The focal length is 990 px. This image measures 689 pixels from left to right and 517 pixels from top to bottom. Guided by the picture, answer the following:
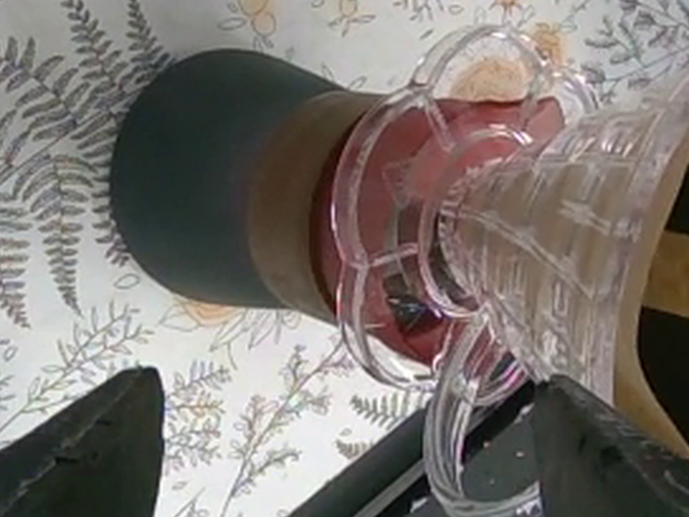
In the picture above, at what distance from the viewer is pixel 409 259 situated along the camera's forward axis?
0.247 meters

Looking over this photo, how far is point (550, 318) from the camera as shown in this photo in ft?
0.615

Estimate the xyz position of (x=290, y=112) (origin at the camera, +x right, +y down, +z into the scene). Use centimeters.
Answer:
(-1.6, -4.4, 29.8)

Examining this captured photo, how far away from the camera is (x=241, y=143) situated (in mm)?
300

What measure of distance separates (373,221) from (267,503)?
19.2 centimetres

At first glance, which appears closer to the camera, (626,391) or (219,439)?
(626,391)

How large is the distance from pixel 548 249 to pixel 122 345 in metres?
0.203

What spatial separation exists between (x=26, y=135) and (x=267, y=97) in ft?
0.254

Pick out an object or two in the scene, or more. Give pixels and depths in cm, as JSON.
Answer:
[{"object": "dripper", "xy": [558, 242], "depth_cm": 18.5}]

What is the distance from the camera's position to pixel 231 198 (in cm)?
29.7

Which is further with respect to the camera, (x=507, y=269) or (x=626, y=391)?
(x=507, y=269)

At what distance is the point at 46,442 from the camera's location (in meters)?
0.109

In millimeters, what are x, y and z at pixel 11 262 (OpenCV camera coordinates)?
(-107, 1, 319)

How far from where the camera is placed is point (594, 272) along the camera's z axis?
0.172m

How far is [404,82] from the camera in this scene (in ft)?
1.337

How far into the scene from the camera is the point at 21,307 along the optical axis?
12.78 inches

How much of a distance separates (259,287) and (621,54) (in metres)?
0.271

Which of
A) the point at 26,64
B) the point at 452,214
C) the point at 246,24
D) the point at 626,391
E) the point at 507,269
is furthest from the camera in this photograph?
the point at 246,24
